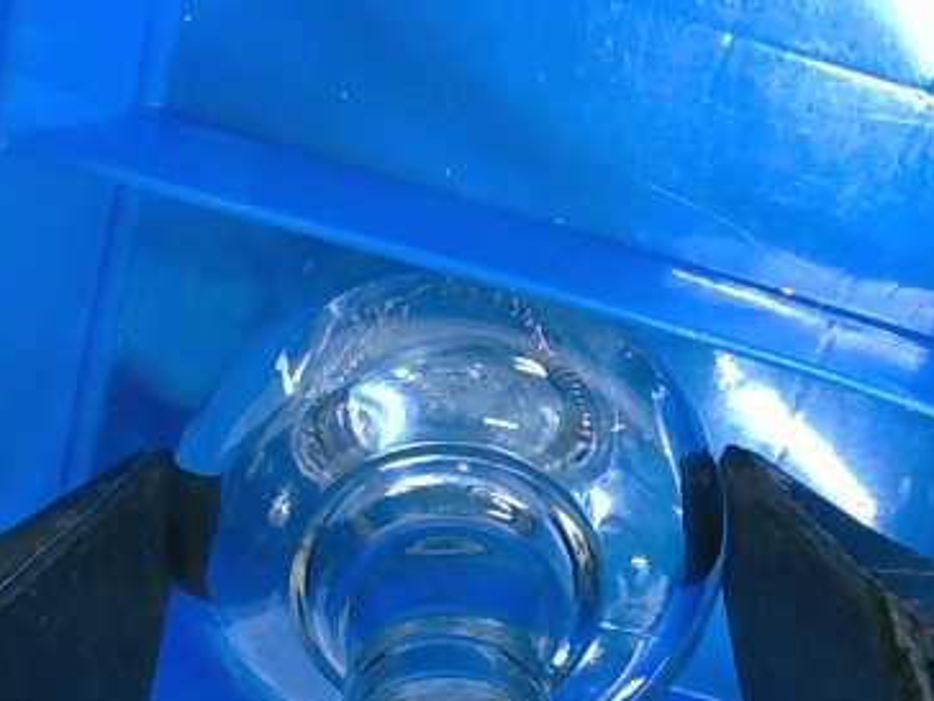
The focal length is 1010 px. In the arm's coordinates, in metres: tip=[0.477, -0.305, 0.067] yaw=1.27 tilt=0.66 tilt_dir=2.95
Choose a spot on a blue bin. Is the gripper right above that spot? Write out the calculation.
Blue bin: at (812, 55)
Where the gripper would land: (445, 480)
Error right in the image ≈ 0.058 m
Error up in the image ≈ 0.062 m
Image right, in the arm's axes = (cos(yaw), sin(yaw)) = (cos(1.27), sin(1.27)) = (0.296, 0.955)
Image up, in the arm's axes = (-sin(yaw), cos(yaw)) = (-0.955, 0.296)
Move = error right * image right + error up * image up = 0.058 * (0.296, 0.955) + 0.062 * (-0.955, 0.296) = (-0.042, 0.074) m
Target = tip + move = (0.477, -0.305) + (-0.042, 0.074) = (0.435, -0.231) m
Distance to move = sqrt((-0.042)^2 + 0.074^2) = 0.085 m
Lined up (within 0.02 m)? 0.085 >= 0.02, so no
